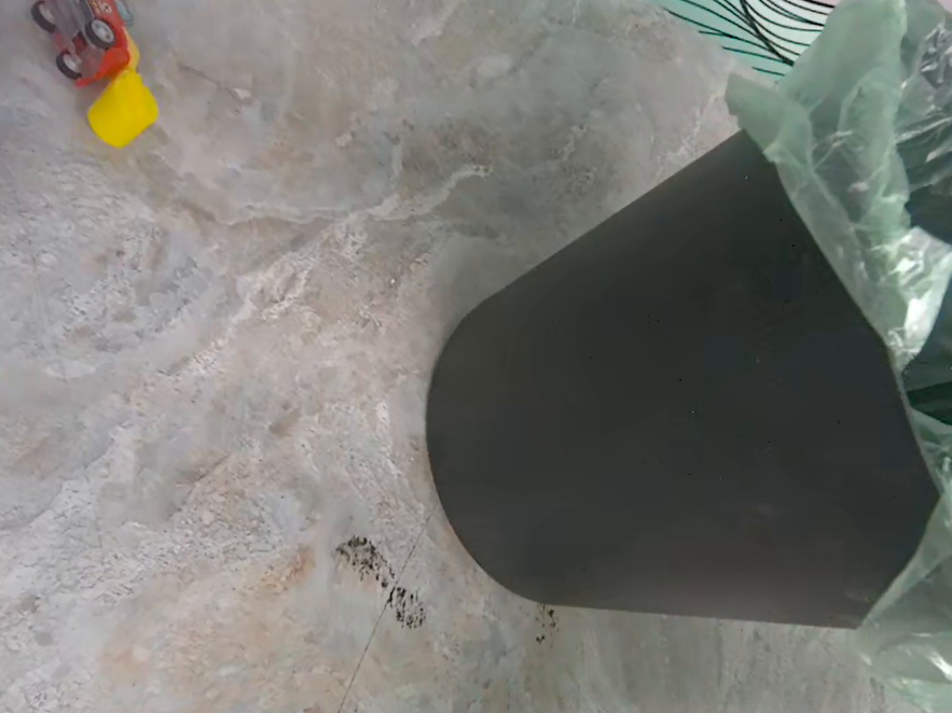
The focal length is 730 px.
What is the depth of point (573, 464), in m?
0.299
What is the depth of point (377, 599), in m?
0.352
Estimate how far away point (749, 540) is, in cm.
24.0
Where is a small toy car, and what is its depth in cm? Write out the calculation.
Pixel: (81, 13)
Endpoints: (57, 67), (129, 32)
Size in the image = sqrt((129 - 57)^2 + (67 - 32)^2) = 80 px
Actual size: about 3.4 cm
Depth = focal length * actual size / size in the image = 730 * 3.4 / 80 = 31.0 cm
